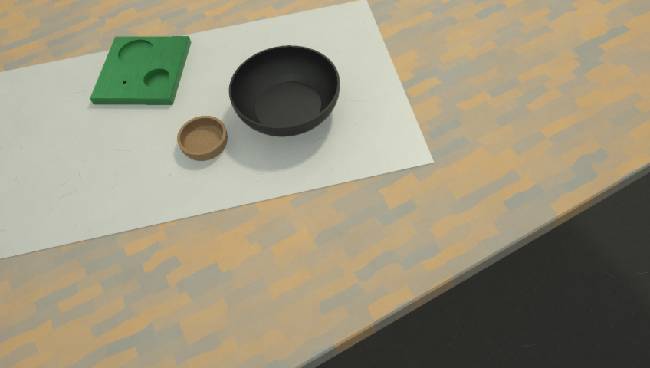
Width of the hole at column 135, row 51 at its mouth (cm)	5
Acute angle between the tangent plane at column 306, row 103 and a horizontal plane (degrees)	0
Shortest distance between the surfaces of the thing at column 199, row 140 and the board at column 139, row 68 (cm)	5
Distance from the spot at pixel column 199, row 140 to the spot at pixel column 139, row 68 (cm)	14
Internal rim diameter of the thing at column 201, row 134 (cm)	5
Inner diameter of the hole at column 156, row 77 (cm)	3
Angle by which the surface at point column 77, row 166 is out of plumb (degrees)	90
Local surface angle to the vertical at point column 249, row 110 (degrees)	52
